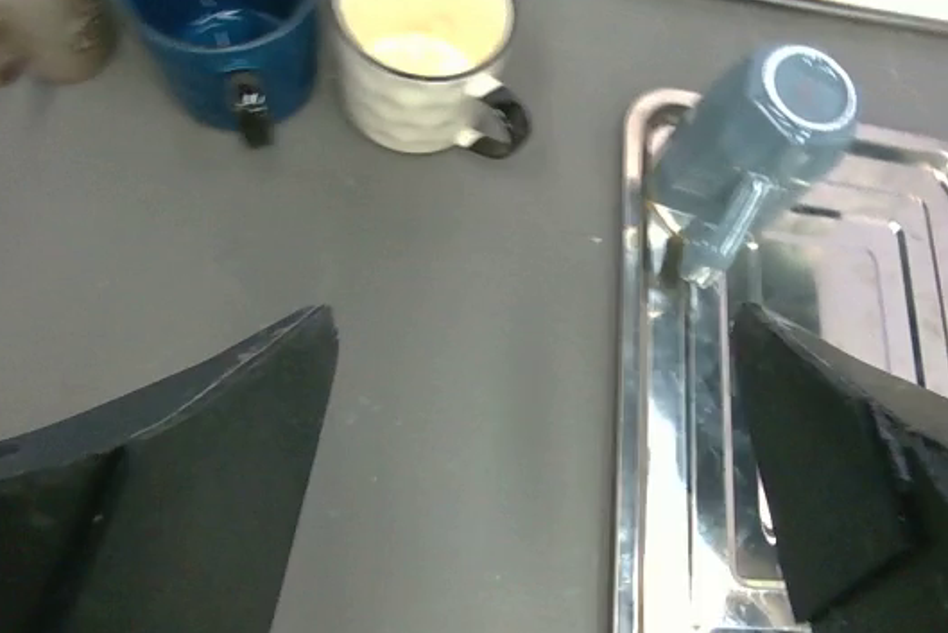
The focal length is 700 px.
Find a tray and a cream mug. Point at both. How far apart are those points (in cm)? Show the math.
Tray: pixel (886, 262), depth ≈ 44.5 cm
Cream mug: pixel (423, 11), depth ≈ 38.3 cm
Difference across the image ≈ 31.9 cm
Depth difference = 44.5 − 38.3 = 6.2 cm
Distance = √(difference across the image² + depth difference²) = √(31.9² + 6.2²) = 32.5 cm
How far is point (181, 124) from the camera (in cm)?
38.2
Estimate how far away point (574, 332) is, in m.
0.386
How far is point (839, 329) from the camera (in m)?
0.421
